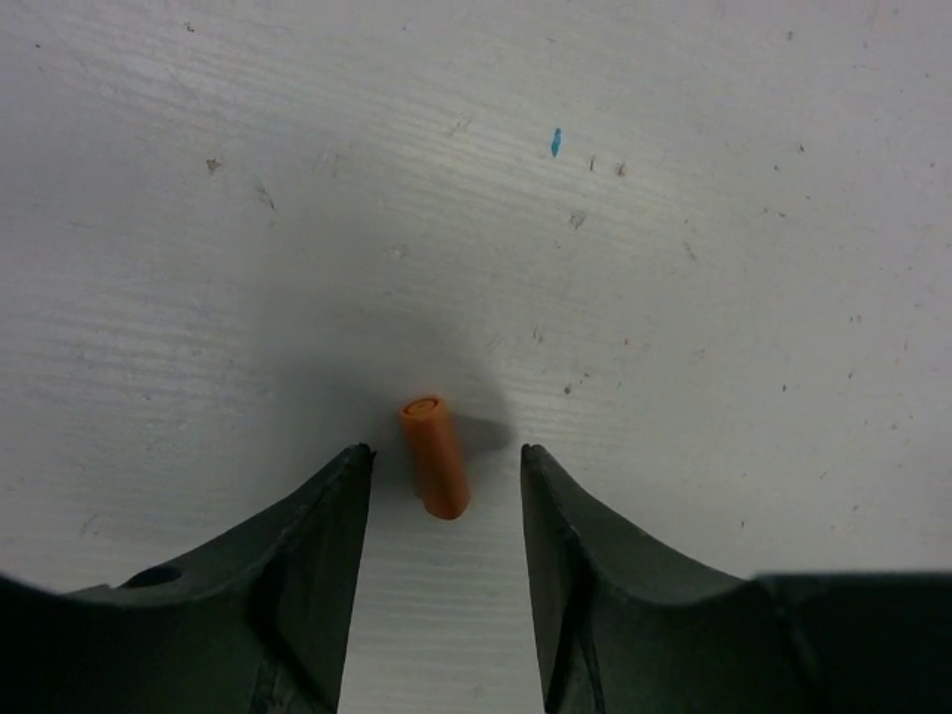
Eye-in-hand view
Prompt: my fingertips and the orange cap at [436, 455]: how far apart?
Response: 0.4 centimetres

